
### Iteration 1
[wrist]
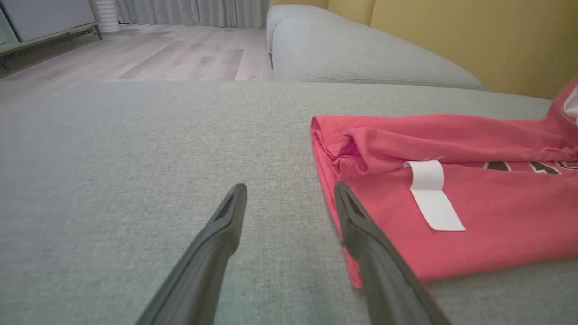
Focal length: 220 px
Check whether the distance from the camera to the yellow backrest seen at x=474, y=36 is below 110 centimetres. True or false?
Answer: True
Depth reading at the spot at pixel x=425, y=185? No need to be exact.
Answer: Depth: 16 centimetres.
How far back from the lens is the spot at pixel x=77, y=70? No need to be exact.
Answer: Approximately 141 centimetres.
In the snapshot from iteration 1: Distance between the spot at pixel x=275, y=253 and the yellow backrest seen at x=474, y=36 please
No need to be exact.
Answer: Roughly 96 centimetres in a straight line.

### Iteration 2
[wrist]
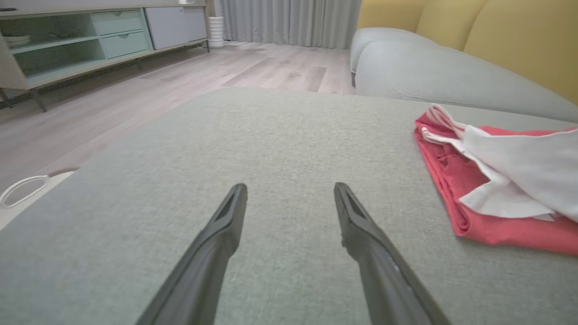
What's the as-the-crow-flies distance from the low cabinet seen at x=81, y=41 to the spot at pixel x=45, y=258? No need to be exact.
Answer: They're about 188 centimetres apart.
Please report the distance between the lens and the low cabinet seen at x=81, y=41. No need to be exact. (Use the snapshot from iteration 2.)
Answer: 134 centimetres.

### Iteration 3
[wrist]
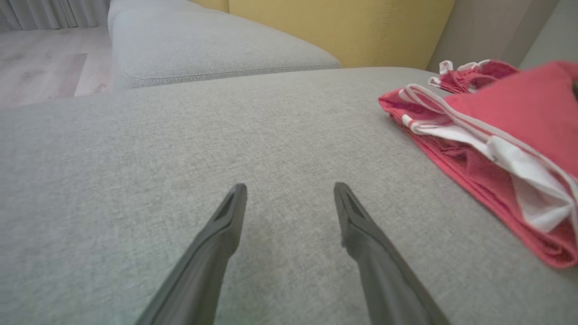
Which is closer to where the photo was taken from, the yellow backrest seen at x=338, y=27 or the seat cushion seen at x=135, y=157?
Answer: Going with the seat cushion.
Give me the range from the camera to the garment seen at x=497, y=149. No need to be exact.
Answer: Depth: 14 centimetres.
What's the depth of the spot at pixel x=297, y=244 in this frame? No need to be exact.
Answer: The depth is 11 centimetres.
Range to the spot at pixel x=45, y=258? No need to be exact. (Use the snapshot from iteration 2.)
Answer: About 16 centimetres.
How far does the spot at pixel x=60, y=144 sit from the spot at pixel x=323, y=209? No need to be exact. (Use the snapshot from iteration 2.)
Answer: I get 130 centimetres.
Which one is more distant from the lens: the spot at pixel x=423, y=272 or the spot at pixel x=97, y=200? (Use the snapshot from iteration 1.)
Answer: The spot at pixel x=97, y=200 lies farther out.
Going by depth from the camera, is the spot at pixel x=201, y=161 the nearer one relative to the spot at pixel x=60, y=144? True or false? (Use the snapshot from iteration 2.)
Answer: True
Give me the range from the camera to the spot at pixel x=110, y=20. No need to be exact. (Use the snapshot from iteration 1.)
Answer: It's about 225 centimetres away.
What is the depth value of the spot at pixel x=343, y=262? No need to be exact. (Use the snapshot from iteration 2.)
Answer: Estimated at 16 centimetres.
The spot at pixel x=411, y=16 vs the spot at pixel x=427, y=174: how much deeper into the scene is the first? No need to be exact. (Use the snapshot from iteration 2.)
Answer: Roughly 196 centimetres.
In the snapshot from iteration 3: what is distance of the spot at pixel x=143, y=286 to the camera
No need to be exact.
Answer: It's 8 centimetres away.
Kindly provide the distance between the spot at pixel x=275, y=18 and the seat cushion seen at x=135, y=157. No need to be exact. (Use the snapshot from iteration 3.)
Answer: My estimate is 101 centimetres.
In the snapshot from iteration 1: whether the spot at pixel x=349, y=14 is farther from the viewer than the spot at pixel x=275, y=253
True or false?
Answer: True
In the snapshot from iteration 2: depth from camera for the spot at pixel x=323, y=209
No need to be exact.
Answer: It's roughly 19 centimetres from the lens.
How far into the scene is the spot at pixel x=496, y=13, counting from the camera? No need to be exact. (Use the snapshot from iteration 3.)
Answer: It's 55 centimetres away.
